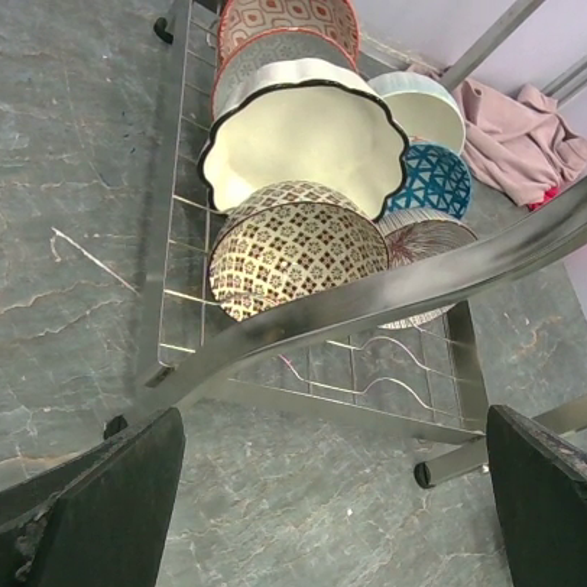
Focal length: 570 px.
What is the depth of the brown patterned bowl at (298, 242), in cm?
35.5
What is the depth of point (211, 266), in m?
0.353
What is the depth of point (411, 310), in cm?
22.2
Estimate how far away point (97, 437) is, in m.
0.330
